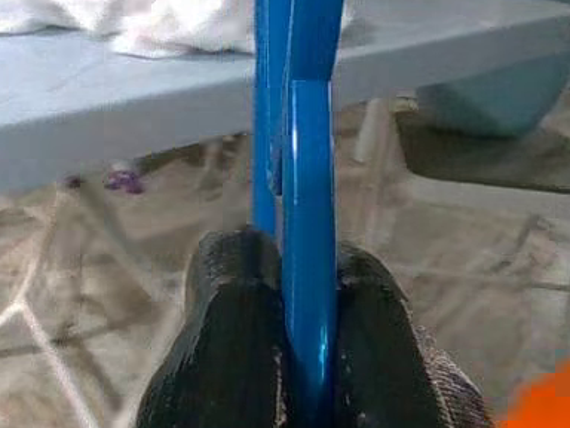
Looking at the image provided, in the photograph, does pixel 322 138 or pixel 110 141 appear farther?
pixel 110 141

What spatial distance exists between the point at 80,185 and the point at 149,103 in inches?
13.50

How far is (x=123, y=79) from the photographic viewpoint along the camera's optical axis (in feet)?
1.27

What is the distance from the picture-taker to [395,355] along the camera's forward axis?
6.4cm

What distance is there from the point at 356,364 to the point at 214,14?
1.302 ft

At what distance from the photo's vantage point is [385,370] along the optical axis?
6.2cm

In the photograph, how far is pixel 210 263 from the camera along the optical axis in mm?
82

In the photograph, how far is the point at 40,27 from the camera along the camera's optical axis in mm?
472

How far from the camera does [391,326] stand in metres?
0.07

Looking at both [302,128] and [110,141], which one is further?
[110,141]

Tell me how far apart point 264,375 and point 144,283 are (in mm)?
722

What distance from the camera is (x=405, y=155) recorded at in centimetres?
108.8

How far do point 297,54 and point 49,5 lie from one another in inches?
17.68

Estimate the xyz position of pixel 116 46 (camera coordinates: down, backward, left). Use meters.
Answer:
(-0.123, -0.439, 0.124)

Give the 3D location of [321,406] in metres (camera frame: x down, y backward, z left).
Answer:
(0.021, -0.066, -0.004)

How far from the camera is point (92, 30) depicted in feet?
1.50

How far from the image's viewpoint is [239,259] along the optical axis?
81mm

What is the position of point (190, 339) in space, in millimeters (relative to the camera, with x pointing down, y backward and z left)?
(14, -67, 11)
